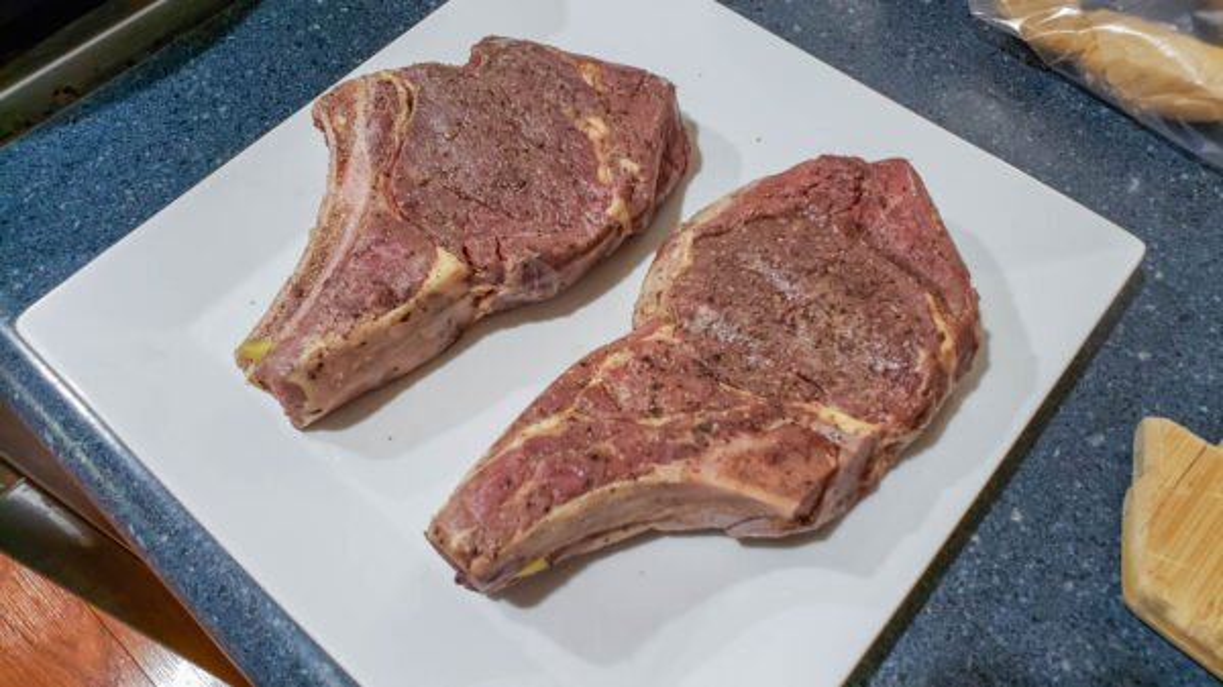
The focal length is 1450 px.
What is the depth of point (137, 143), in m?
0.657
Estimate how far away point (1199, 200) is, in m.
0.625
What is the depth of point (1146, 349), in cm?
58.7
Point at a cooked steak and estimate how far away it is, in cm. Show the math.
Position in the image: (736, 378)
Endpoints: (455, 565), (948, 239)
Size in the image = sqrt((948 - 455)^2 + (565 - 239)^2) = 591 px
True size: about 21.5 cm
Depth = focal length * true size / size in the image = 1450 * 21.5 / 591 = 52.7 cm
